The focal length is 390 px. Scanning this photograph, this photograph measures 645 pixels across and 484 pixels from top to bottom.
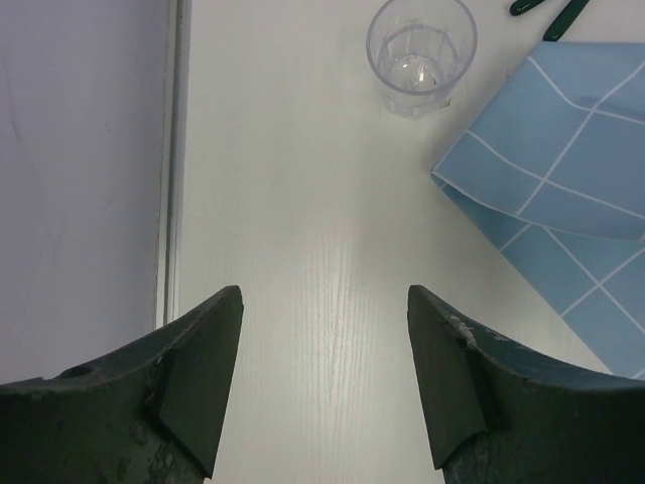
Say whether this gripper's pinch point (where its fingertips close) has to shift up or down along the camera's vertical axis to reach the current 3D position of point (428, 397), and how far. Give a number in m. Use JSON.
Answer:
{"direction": "down", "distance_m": 0.027}

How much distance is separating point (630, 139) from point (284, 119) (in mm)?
326

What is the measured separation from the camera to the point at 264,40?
40.8 centimetres

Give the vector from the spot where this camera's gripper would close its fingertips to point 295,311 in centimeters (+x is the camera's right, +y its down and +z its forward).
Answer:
(-3.1, 5.2, 25.1)

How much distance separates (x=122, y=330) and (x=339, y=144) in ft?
0.985

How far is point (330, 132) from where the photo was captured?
0.397 metres

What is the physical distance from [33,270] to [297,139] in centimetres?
25.7

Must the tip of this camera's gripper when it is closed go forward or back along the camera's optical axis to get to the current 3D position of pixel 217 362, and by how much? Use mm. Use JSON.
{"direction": "back", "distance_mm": 36}

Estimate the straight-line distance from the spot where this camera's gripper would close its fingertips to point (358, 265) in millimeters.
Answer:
245

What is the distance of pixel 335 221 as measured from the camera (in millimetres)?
396

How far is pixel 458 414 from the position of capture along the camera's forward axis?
3.58 inches

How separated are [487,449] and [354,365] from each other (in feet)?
1.075

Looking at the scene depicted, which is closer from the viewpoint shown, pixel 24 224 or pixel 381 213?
pixel 24 224

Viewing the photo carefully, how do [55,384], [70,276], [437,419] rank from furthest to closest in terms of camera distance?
[70,276], [437,419], [55,384]

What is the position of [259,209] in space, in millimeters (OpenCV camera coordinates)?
(-71, -33, 406)

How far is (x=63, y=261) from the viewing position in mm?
338

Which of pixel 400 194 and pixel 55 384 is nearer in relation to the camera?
pixel 55 384

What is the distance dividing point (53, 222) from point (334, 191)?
0.249 metres

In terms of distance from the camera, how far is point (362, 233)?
392mm

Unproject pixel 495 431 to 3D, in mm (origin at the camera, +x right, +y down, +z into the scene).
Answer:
(30, 35, 71)

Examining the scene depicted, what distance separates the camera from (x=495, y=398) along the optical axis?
2.81 inches

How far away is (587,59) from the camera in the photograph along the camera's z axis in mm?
361

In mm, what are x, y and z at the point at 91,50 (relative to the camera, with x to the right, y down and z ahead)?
(-216, -173, 354)

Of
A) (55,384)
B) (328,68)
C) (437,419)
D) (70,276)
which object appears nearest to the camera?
(55,384)

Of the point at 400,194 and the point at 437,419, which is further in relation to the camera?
the point at 400,194

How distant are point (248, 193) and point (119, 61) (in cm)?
18.2

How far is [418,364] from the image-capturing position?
0.425 ft
